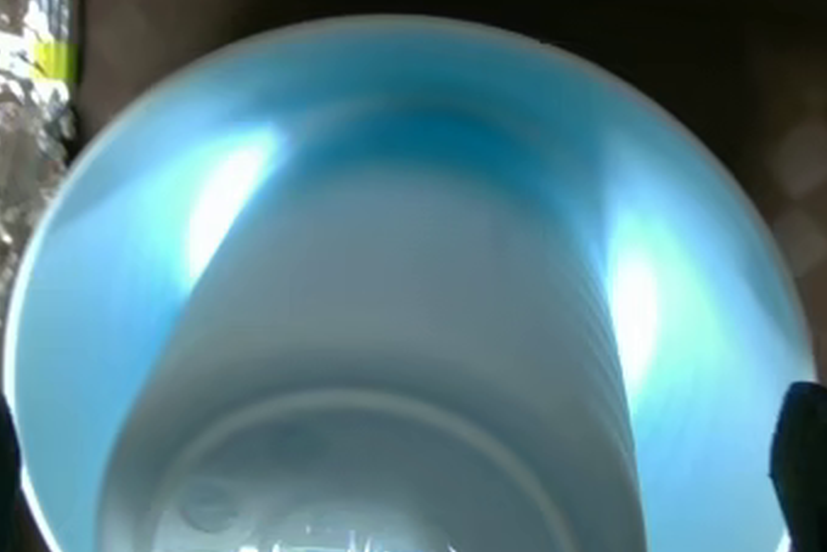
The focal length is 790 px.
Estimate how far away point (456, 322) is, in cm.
7.9
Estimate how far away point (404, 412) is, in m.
0.073
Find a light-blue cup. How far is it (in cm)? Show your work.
Location: (375, 100)
Edge pixels: (13, 309), (799, 313)
Size in pixels = √((799 - 13)² + (313 - 309)²) = 786 px
True size ≈ 11.2 cm
Distance = focal length · true size / size in pixels = 790 · 11.2 / 786 = 11.3 cm
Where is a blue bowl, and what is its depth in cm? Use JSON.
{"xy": [171, 173], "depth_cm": 11.6}
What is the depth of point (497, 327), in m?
0.081
